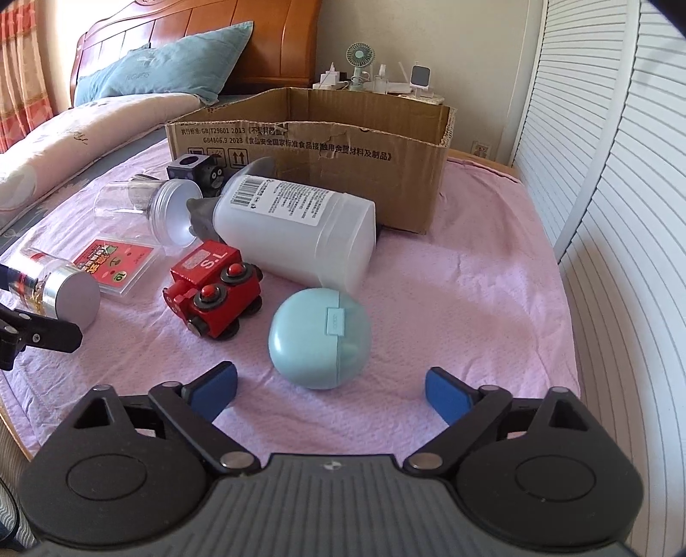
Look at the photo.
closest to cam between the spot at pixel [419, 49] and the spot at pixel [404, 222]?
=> The spot at pixel [404, 222].
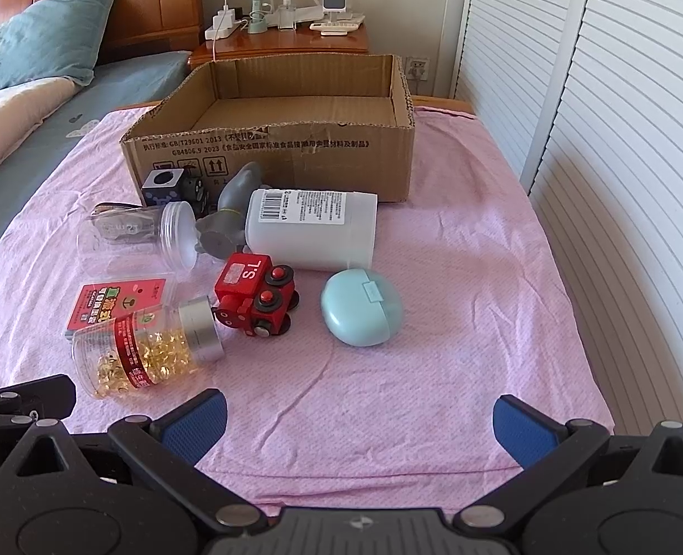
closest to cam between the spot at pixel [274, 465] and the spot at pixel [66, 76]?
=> The spot at pixel [274, 465].
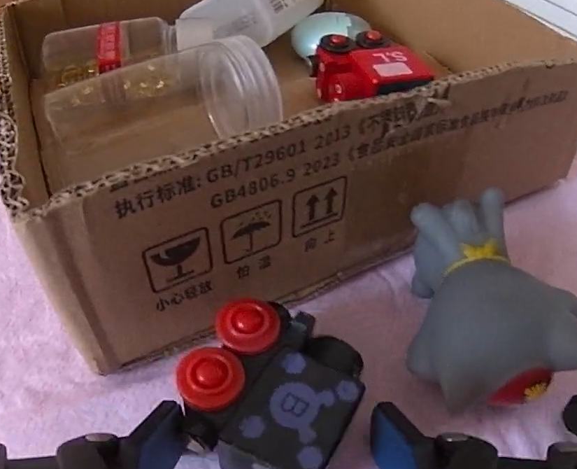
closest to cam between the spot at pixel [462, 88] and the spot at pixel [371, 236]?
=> The spot at pixel [462, 88].
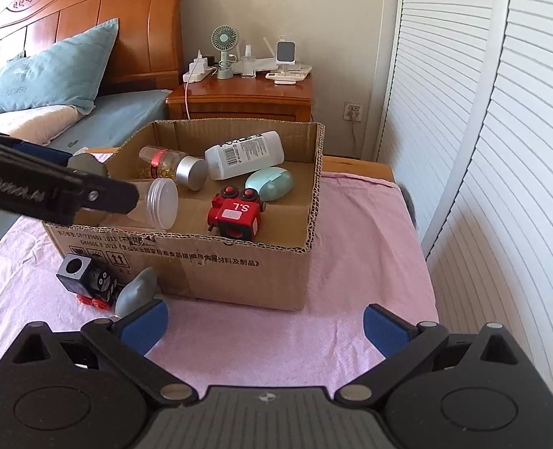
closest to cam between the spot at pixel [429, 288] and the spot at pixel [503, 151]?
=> The spot at pixel [429, 288].
